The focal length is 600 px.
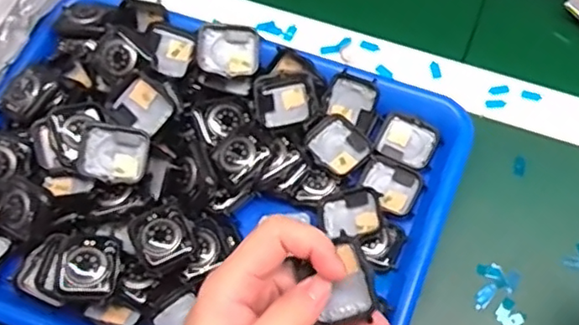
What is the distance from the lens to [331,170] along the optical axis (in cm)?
42.2

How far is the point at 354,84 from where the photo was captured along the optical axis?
0.44 meters

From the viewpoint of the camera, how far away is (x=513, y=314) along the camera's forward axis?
37.6cm

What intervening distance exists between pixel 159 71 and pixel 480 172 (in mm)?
239

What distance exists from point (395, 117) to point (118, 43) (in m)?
0.20

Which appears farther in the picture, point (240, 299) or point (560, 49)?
point (560, 49)

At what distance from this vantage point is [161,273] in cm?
38.9

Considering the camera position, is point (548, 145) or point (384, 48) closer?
point (548, 145)

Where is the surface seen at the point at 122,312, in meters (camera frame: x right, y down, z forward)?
(-0.107, 0.099, 0.404)

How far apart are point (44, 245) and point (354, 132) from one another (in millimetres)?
218

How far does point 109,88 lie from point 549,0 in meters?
0.35

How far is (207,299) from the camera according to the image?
0.956 ft

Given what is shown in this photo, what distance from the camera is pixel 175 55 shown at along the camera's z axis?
0.47m

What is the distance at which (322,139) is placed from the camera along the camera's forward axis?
0.43 metres

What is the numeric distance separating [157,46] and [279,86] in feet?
0.32

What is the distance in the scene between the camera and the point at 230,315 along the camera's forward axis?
28.6 centimetres

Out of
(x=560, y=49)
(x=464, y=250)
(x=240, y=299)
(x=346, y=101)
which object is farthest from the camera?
(x=560, y=49)

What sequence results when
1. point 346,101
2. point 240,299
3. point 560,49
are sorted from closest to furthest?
point 240,299 → point 346,101 → point 560,49

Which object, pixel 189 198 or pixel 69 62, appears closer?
pixel 189 198

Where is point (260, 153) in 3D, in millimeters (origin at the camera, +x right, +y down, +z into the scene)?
(-18, -5, 404)

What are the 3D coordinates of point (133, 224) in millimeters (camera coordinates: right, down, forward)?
(-100, 41, 405)

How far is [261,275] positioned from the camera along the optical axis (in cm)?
29.5

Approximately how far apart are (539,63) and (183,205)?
0.31 metres
